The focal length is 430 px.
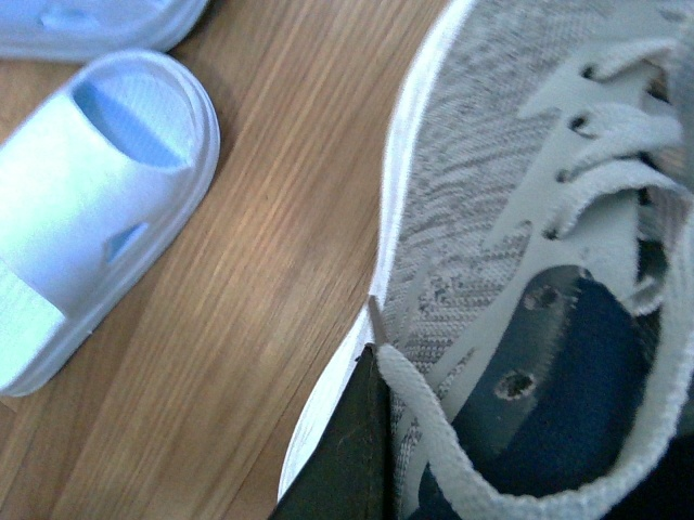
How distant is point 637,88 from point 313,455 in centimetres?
9.0

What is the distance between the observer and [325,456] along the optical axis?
6.4cm

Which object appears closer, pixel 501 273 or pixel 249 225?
pixel 501 273

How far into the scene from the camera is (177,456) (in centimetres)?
25.8

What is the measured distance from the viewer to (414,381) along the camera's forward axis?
2.94 inches

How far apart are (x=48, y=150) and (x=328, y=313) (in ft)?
0.503

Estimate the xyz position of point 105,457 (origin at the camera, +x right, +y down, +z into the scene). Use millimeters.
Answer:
(-151, 121, 270)

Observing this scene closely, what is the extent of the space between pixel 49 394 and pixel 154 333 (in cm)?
9.1

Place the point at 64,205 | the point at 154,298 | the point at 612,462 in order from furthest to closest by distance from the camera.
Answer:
the point at 154,298, the point at 64,205, the point at 612,462

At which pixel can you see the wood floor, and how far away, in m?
[271, 271], 0.233 m

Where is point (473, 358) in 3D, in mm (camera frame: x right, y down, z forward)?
(22, 16, 73)

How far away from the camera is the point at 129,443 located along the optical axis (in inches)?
10.42

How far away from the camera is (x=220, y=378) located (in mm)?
247

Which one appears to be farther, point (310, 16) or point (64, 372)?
point (64, 372)

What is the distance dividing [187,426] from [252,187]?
145 millimetres

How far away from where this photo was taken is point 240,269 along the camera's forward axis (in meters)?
0.237

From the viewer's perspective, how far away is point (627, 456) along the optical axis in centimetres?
5.7

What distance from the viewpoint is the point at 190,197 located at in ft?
0.744
